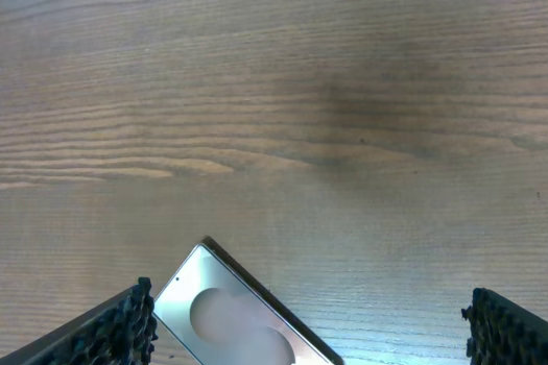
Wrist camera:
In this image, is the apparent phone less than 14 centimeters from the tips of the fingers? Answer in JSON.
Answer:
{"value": false}
